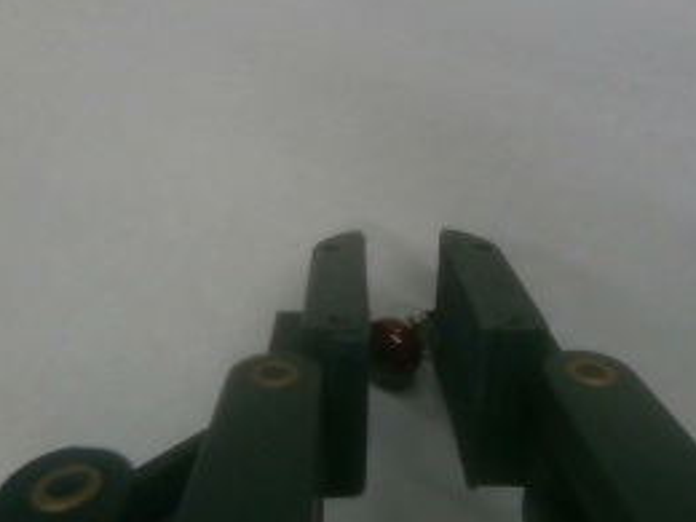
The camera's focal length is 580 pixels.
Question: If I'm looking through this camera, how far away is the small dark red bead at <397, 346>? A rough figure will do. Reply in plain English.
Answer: Relative to the camera, the small dark red bead at <397, 346> sits at a depth of 92 mm.

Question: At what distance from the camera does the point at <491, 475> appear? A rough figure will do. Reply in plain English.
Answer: From the viewpoint of this photo, the point at <491, 475> is 77 mm away.

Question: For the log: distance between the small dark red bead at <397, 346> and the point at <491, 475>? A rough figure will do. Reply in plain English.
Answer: The point at <491, 475> lies at a distance from the small dark red bead at <397, 346> of about 24 mm.

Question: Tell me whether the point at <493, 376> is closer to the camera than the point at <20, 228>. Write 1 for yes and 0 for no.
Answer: 1

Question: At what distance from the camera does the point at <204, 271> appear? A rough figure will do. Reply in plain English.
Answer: Judging by eye, the point at <204, 271> is 119 mm from the camera.

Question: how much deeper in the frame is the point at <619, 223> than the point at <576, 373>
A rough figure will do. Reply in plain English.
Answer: The additional distance from the camera to the point at <619, 223>, beyond the point at <576, 373>, is 51 mm.

